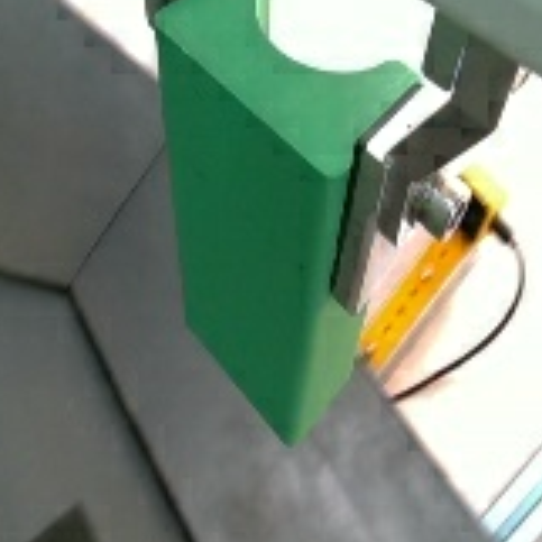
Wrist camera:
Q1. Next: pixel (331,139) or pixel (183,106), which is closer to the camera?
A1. Pixel (331,139)

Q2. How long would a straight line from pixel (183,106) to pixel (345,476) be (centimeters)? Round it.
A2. 36 cm

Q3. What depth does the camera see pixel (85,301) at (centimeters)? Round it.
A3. 50 cm

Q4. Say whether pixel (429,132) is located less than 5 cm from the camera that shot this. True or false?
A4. False

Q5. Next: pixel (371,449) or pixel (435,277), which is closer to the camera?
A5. Pixel (371,449)

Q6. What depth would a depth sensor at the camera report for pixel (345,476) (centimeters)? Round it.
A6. 44 cm

